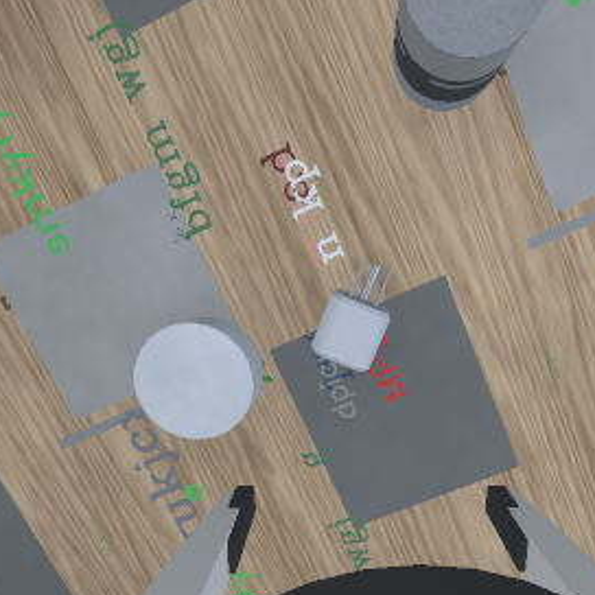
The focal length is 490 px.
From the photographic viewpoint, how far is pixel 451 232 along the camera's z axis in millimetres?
243

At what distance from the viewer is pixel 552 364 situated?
0.784 feet

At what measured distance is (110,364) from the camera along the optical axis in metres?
0.276

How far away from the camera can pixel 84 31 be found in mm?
263

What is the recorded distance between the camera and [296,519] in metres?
0.267

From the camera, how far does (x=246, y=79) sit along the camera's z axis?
253 millimetres

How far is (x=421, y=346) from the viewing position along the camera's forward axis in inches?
9.80

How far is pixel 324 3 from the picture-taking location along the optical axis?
0.245 metres
